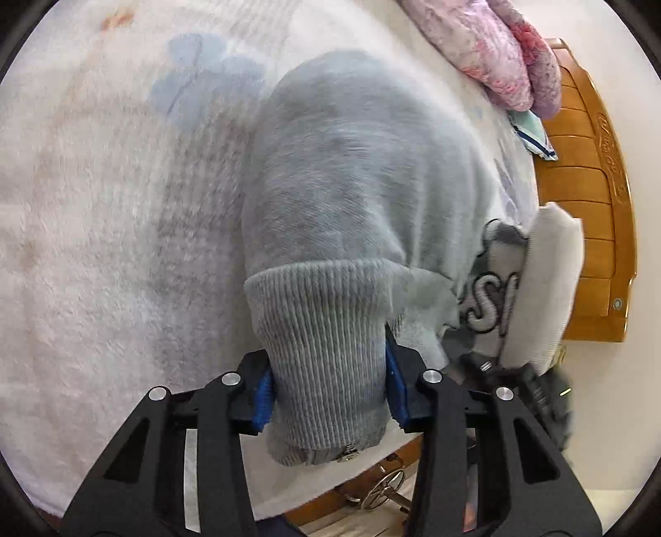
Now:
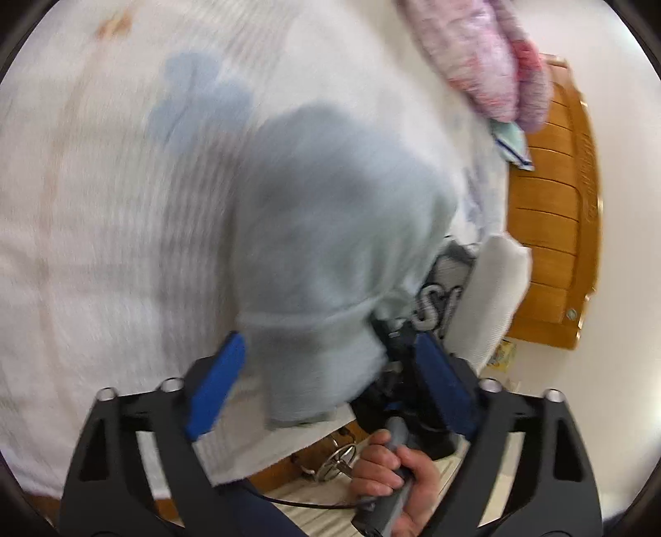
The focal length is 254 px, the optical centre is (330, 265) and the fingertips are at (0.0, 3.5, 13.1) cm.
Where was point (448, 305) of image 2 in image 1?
[507, 296]
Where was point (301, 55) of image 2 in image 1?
[310, 36]
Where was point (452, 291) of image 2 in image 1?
[509, 279]
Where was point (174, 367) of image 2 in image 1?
[176, 377]
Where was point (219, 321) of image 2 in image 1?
[236, 321]
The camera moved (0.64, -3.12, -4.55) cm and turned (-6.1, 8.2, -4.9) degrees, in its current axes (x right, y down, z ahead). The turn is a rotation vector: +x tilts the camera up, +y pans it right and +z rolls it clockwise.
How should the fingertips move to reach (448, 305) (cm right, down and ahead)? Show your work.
Match in image 1: (507, 296)
Lens distortion: too large to triangulate
Estimated depth ≈ 33.0 cm
Right of the camera ≈ 16.9 cm
Down from the camera ≈ 5.7 cm
Offset = (right, down, depth) − fingertips = (16.9, 5.7, 33.0) − (0.0, 3.5, 13.1) = (16.9, 2.2, 19.9) cm
If I closed now, would that point be between the fingertips? no
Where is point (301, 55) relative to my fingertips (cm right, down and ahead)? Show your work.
Match in image 1: (310, 36)
Lens distortion: too large to triangulate
Estimated depth ≈ 19.1 cm
Right of the camera ≈ -2.9 cm
Down from the camera ≈ -21.3 cm
Offset = (right, down, depth) − fingertips = (-2.9, -21.3, 19.1) − (0.0, 3.5, 13.1) = (-2.9, -24.8, 6.0) cm
If I closed now, would that point be between the fingertips? no
